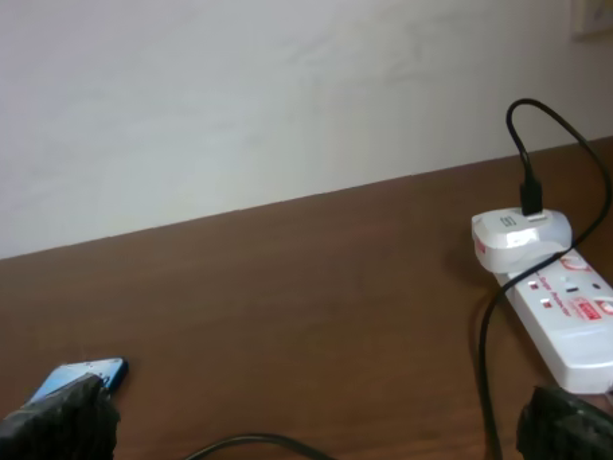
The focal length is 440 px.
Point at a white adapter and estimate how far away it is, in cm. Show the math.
Position in the image: (518, 240)
Edges: (475, 245), (571, 231)
Apparent span = √((571 − 475)² + (245 − 231)²) = 97 px
True span ≈ 7.2 cm
Depth = focal length × true span ÷ apparent span = 440 × 7.2 ÷ 97 = 32.7 cm
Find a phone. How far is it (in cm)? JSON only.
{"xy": [112, 369], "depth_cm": 37.1}
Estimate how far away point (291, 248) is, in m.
0.508
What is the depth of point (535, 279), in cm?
33.0
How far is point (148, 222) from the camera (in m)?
0.645
